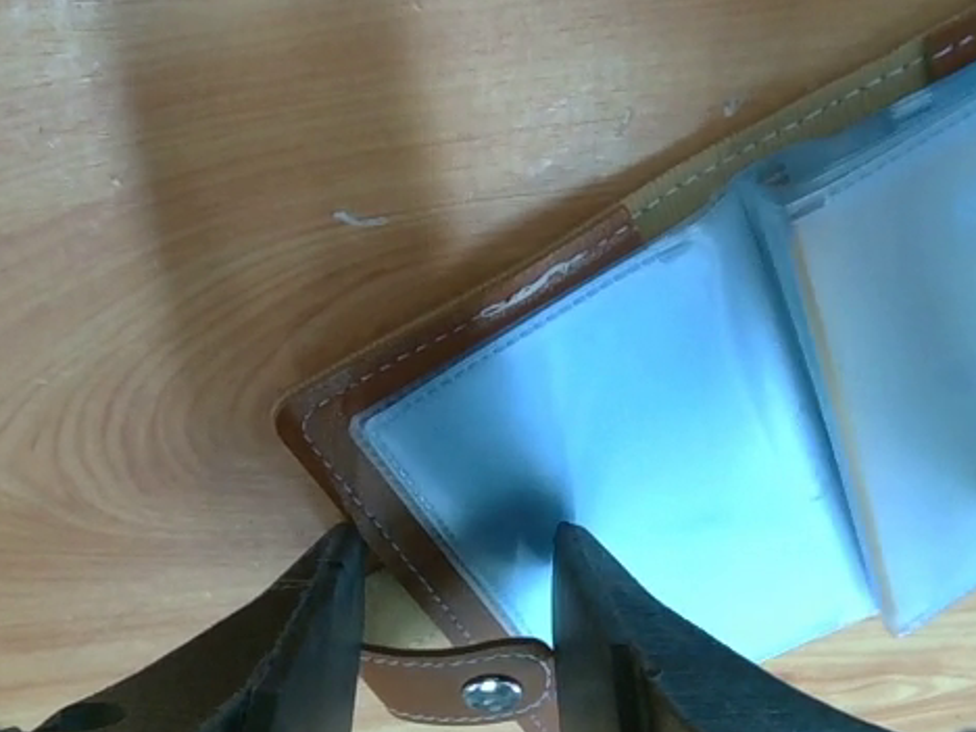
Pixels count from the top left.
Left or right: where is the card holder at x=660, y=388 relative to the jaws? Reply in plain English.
Right, as far as I can tell.

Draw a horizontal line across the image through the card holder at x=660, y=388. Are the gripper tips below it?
Yes.

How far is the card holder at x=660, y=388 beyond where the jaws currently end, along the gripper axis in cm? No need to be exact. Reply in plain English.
1 cm in the pointing direction.

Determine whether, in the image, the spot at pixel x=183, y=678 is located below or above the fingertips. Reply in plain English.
In the image, the spot at pixel x=183, y=678 is below the fingertips.

